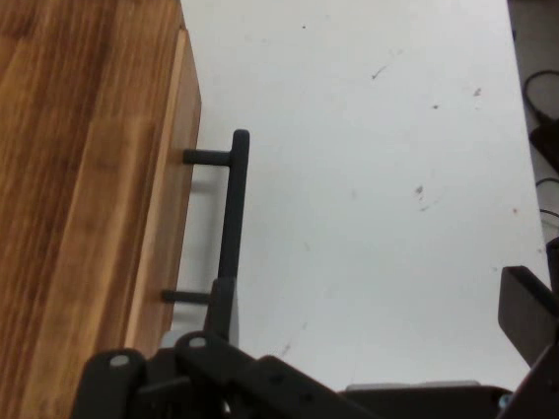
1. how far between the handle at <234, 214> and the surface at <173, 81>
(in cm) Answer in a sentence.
The straight-line distance between the handle at <234, 214> and the surface at <173, 81> is 11.7 centimetres.
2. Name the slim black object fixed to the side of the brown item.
a handle
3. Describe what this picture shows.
A black gripper is near a black handle on a wooden piece that rests on a scuffed white surface, with some dark cables off to the right.
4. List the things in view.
wooden furniture piece, black handle, white surface, black gripper, cables
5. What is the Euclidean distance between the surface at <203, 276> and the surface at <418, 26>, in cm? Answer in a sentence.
The surface at <418, 26> lies at a distance from the surface at <203, 276> of about 36.1 centimetres.
